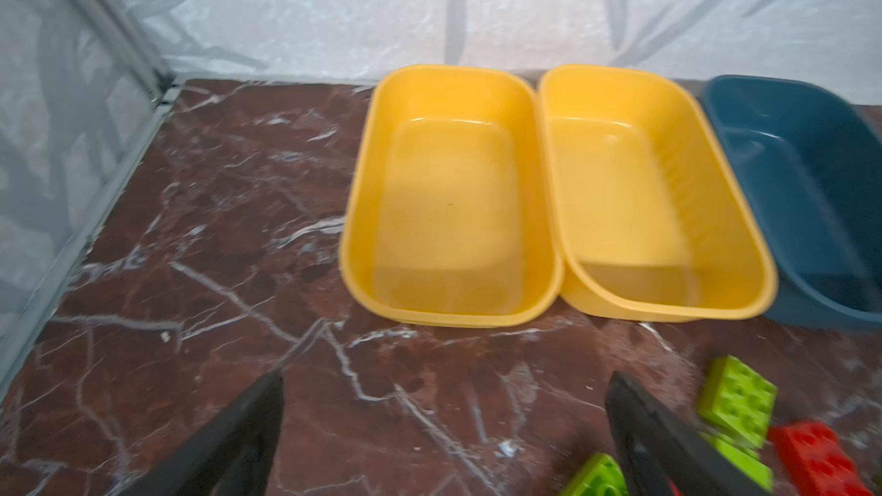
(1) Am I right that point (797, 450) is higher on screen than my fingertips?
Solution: No.
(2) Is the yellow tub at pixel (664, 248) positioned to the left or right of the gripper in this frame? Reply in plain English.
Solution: right
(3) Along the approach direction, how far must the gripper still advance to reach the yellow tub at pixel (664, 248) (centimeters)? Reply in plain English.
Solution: Roughly 20.3 cm.
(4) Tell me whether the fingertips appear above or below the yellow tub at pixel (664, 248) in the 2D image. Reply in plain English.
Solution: In the 2D image, the fingertips are below the yellow tub at pixel (664, 248).
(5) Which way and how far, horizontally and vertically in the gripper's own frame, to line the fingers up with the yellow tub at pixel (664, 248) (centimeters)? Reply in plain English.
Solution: The gripper should go 21.8 cm right and 9.0 cm down.
